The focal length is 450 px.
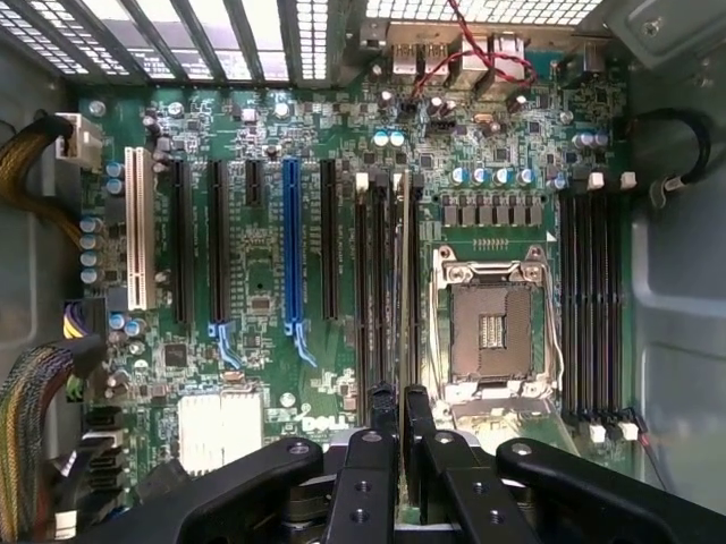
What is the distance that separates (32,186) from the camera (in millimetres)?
220

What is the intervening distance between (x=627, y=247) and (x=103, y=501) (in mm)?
336

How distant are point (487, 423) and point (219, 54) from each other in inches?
9.84

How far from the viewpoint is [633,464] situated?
0.275m

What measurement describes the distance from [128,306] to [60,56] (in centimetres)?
12.5

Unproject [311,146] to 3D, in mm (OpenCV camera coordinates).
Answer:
(-29, -75, 256)

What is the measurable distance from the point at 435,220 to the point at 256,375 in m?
0.137

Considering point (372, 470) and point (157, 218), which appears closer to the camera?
point (372, 470)

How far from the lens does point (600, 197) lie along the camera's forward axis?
267 millimetres

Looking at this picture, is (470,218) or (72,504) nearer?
(72,504)

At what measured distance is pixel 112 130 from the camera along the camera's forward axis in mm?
245

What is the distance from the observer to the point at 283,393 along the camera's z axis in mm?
257

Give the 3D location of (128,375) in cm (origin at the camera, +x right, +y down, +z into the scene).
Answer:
(-13.1, 5.5, 24.8)

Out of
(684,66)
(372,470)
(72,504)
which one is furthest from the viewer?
(684,66)

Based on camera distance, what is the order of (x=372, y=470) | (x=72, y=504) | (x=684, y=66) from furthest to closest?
(x=684, y=66) → (x=72, y=504) → (x=372, y=470)

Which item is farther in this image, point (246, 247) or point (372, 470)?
point (246, 247)

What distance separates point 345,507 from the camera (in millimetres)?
79

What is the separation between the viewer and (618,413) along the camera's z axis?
269 mm

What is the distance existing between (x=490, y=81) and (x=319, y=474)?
0.726ft

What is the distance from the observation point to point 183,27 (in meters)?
0.191

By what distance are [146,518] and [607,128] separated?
0.305m

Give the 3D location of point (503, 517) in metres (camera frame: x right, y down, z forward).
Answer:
(0.024, 0.041, 0.076)

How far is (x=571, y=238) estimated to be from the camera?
0.882 feet
